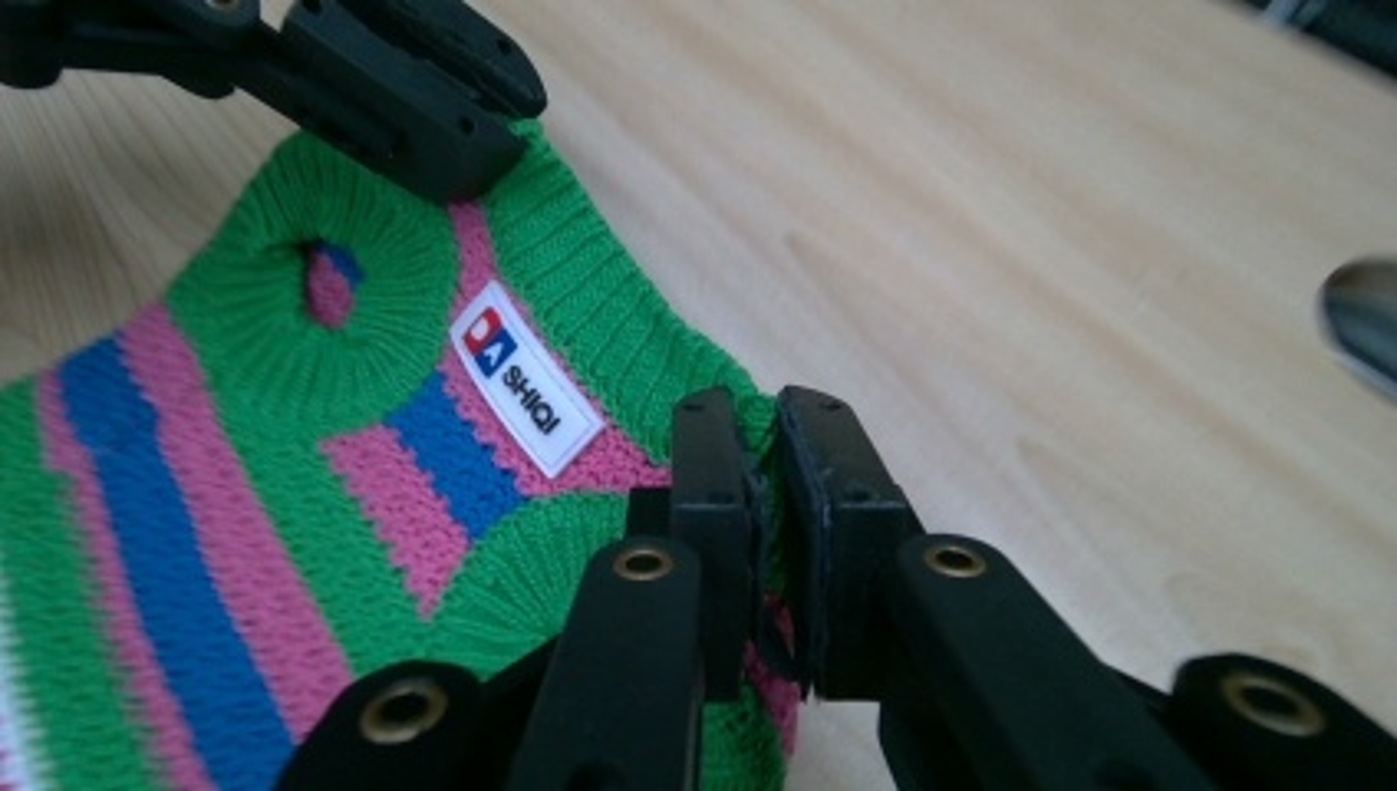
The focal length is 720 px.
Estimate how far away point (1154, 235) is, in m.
0.19
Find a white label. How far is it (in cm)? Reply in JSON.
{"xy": [551, 420], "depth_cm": 12.9}
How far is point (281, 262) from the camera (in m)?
0.16
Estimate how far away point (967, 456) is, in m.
0.16
